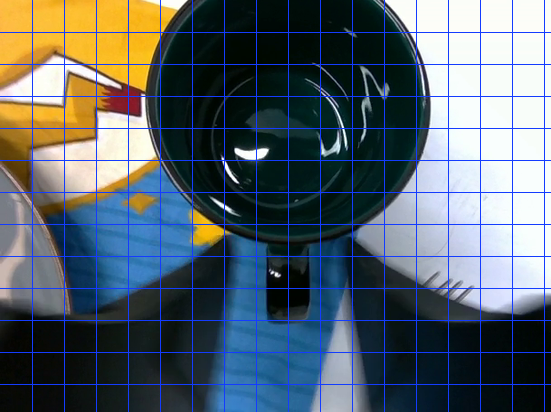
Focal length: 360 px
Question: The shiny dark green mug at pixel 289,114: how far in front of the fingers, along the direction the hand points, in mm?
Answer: Approx. 49 mm

